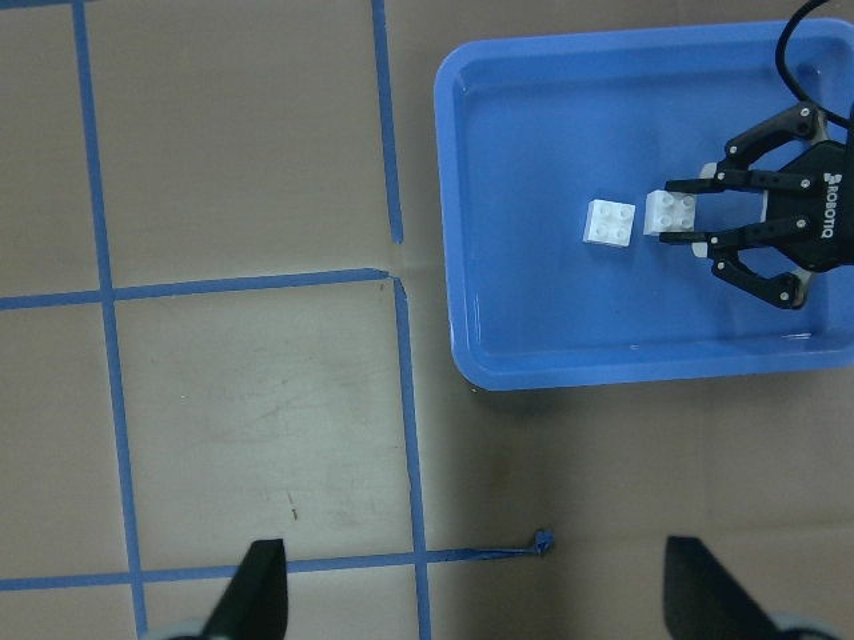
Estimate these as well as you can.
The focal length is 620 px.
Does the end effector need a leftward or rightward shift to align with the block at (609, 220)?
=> Hmm, right.
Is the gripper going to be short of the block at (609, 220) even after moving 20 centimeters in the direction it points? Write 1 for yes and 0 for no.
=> 1
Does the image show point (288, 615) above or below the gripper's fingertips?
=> In the image, point (288, 615) is below the gripper's fingertips.
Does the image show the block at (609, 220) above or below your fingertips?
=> In the image, the block at (609, 220) is above the fingertips.
